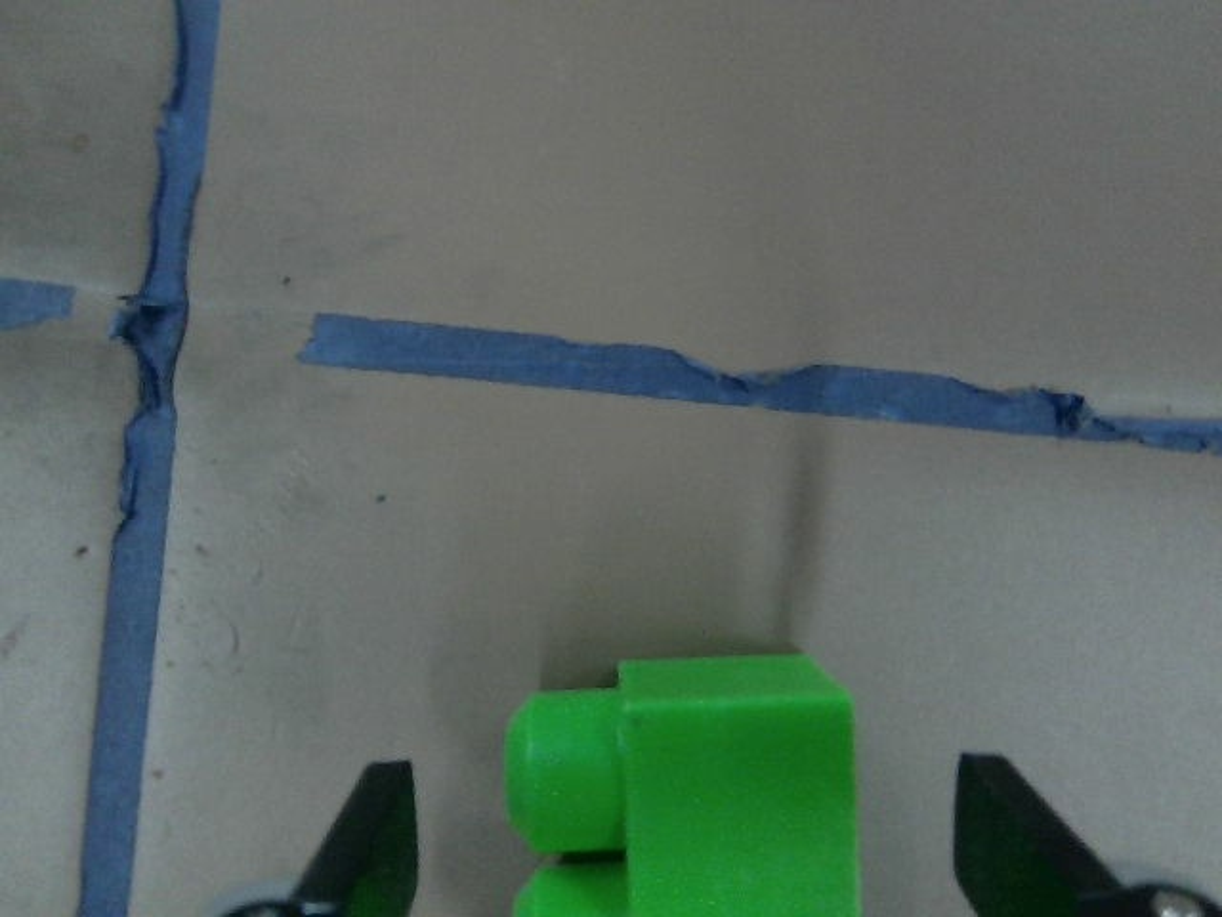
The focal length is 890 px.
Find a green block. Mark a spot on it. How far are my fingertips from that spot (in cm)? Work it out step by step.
Where the fingertips would meet: pixel (680, 778), depth ≈ 16.0 cm
Green block: pixel (707, 768), depth ≈ 14.2 cm
Forward = object depth − fingertip depth = 14.2 − 16.0 = -1.8 cm
Right of the fingertips ≈ 0.3 cm
Down from the fingertips ≈ -0.8 cm
Total distance = √(forward² + right² + down²) = √((-1.8)² + 0.3² + (-0.8)²) = 2.0 cm
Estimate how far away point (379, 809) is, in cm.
12.8
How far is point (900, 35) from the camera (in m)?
0.178
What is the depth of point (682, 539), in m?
0.177
